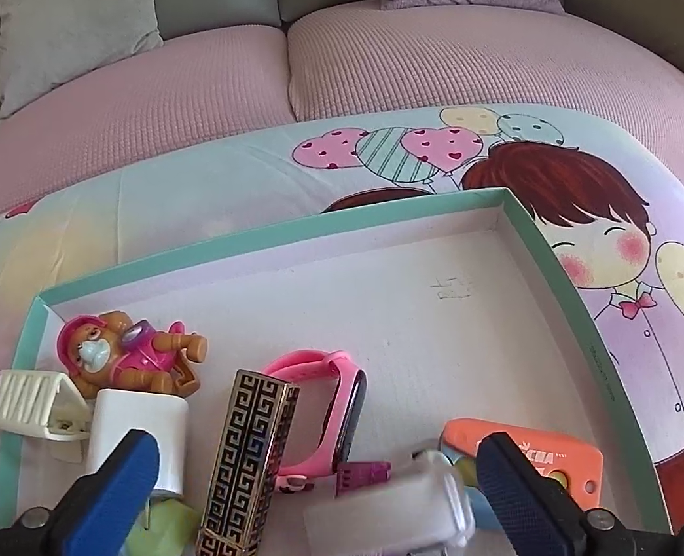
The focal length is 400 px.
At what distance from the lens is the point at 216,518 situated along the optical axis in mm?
122

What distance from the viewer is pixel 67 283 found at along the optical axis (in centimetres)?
19.9

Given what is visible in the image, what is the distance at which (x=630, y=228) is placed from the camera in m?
0.22

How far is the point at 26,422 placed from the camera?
0.13 metres

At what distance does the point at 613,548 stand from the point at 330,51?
1.878ft

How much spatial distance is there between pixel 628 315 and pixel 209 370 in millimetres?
224

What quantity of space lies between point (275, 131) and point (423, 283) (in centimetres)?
20.8

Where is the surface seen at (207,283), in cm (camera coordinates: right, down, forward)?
(-7.6, 0.2, 22.0)

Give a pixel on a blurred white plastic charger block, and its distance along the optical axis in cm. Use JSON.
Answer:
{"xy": [389, 515], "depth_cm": 9.6}

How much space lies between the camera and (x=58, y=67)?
57.1 centimetres

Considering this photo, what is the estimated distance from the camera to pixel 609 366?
0.14m

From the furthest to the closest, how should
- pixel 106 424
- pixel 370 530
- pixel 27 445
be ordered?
1. pixel 27 445
2. pixel 106 424
3. pixel 370 530

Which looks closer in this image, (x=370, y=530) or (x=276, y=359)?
(x=370, y=530)

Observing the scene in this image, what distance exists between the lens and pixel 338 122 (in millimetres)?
336

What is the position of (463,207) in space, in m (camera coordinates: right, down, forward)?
(0.068, -0.040, 0.218)

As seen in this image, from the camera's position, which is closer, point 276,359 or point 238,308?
point 276,359

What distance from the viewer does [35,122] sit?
497 mm

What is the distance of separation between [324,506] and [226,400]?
0.09m
